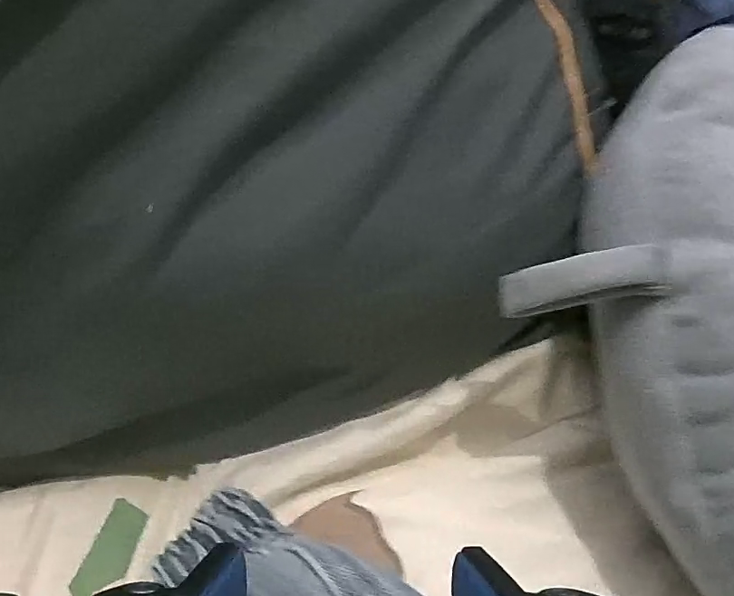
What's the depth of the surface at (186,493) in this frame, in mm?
277
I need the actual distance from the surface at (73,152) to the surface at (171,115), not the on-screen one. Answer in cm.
3.8
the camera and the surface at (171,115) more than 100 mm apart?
Yes
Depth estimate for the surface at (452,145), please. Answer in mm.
220
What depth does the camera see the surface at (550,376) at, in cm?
25.0
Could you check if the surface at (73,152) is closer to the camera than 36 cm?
Yes
